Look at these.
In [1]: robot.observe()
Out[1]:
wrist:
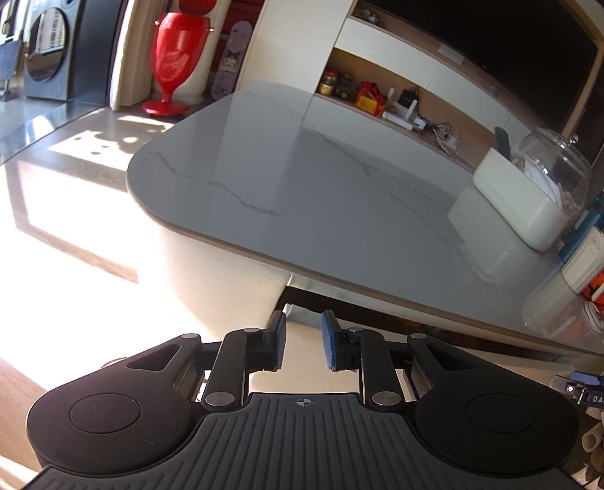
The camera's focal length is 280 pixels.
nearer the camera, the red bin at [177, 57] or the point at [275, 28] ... red bin at [177, 57]
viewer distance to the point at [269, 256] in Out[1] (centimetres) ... 17.0
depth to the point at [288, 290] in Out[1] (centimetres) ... 18.5
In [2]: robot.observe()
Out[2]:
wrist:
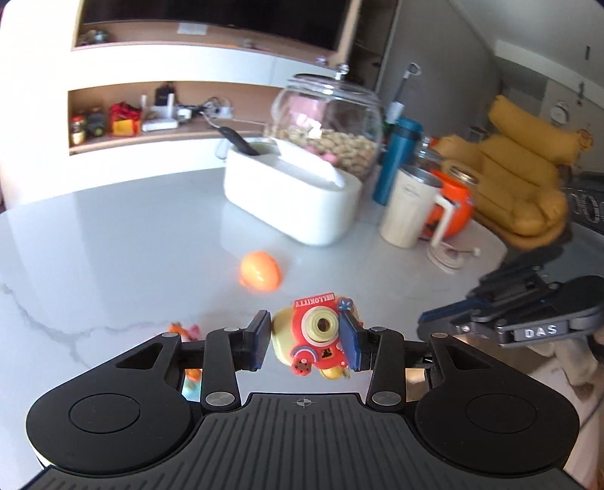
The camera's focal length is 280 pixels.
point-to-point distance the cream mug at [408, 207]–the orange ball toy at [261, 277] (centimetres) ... 27.9
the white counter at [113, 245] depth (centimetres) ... 33.6
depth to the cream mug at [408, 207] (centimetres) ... 45.8
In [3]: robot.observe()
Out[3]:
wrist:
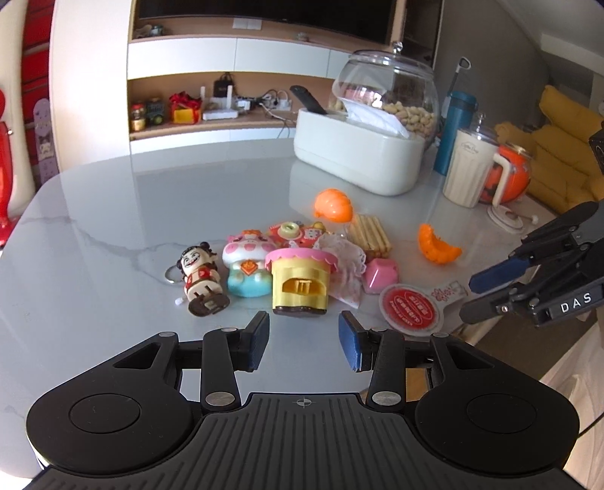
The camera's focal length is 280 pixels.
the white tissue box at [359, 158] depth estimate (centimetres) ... 42.4
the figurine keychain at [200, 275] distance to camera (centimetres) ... 20.5
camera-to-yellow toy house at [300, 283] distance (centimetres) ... 20.3
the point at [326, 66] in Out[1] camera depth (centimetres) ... 140.2
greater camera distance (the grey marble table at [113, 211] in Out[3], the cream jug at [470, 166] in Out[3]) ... cream jug
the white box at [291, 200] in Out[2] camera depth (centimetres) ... 41.4
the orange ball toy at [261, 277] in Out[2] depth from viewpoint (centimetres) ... 33.5
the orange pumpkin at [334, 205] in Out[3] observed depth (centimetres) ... 34.3
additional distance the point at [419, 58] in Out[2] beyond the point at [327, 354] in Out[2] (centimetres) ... 191.9
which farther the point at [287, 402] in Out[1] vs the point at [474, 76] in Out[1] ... point at [474, 76] in Out[1]
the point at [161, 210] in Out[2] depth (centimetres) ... 43.4
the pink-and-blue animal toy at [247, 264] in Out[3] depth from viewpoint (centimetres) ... 22.1
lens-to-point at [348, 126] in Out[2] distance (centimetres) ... 52.9
